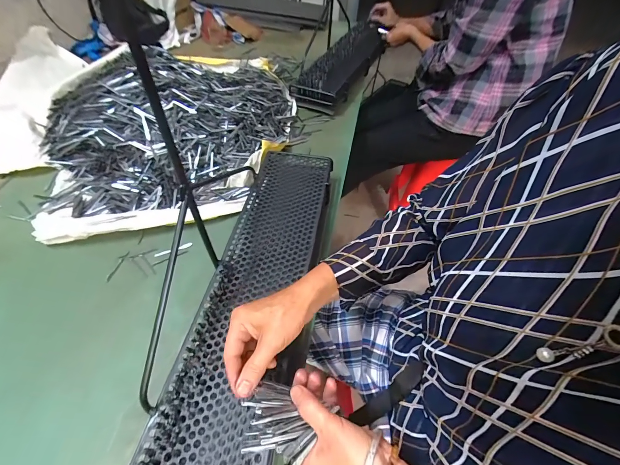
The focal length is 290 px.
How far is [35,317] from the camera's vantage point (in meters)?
0.477

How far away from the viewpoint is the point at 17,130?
0.684 m

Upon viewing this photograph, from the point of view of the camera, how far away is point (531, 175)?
237 mm

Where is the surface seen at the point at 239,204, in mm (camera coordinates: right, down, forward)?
(-149, -60, 617)

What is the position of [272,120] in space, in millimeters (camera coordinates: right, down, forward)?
(-101, -301, 779)

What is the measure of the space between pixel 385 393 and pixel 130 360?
39.0 cm

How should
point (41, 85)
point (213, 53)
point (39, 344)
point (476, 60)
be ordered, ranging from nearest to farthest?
point (39, 344)
point (476, 60)
point (41, 85)
point (213, 53)

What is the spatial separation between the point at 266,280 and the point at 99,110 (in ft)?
1.997

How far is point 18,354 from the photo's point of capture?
447 mm

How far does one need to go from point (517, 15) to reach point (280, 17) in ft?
3.256

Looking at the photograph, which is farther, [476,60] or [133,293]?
[476,60]

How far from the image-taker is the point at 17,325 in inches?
18.46

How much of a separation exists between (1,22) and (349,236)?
4.801 ft

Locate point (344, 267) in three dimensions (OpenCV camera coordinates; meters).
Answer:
(0.042, 0.042, 0.351)

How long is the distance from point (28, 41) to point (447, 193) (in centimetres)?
138.7

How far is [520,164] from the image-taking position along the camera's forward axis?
0.244 m

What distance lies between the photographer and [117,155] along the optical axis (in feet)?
2.156

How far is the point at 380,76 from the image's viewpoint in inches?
86.21

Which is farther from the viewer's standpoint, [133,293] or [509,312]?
[133,293]

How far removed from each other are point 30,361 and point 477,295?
62.4 centimetres

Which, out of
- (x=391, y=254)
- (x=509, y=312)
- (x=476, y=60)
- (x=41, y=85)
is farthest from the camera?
(x=41, y=85)

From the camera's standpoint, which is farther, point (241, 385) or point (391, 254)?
point (391, 254)

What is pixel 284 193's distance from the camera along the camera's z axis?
0.577 m
